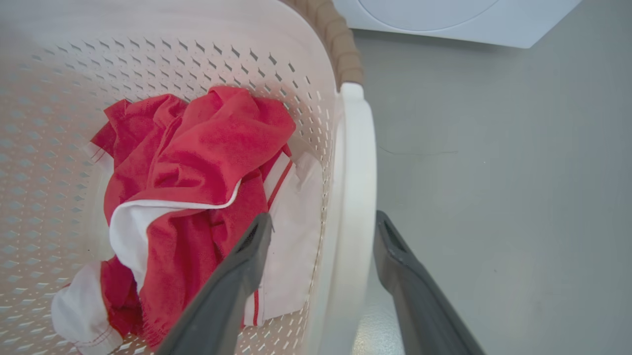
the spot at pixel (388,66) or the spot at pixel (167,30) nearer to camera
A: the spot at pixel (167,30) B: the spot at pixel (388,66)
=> A
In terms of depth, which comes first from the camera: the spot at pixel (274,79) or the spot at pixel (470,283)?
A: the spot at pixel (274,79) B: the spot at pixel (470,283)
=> A
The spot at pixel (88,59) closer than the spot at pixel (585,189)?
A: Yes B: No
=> A
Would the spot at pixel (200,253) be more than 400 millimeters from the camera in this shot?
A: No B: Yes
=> A
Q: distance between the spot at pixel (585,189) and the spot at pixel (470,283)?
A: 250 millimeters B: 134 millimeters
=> B
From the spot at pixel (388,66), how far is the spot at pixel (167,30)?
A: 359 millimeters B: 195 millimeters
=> B
